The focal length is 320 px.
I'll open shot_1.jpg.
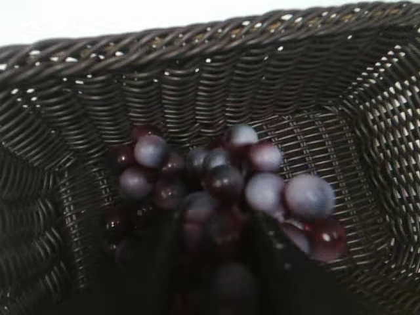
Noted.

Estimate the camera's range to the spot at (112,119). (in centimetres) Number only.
19.9
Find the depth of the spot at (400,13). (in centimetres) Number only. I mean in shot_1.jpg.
18.4
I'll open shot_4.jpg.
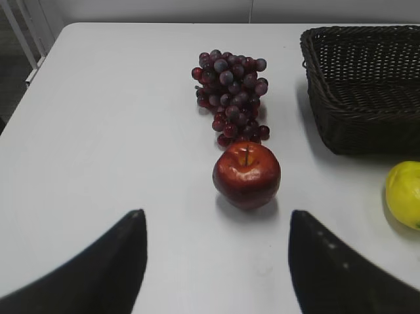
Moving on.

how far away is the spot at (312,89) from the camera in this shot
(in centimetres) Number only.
42.9
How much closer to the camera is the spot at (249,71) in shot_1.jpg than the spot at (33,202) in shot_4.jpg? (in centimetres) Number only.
17.7
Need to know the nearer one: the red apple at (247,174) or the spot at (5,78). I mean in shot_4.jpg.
red apple at (247,174)
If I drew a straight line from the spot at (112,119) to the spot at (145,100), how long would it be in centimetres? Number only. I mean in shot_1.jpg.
2.5
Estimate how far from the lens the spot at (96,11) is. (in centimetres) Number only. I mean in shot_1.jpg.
26.9
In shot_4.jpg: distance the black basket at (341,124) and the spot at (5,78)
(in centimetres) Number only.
187.0
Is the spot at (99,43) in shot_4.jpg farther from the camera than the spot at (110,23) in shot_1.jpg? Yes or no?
Yes
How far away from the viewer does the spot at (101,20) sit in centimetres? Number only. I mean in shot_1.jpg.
26.8
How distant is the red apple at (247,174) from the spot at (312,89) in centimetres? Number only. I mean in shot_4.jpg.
18.7
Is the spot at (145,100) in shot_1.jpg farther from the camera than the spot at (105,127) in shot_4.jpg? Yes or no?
No
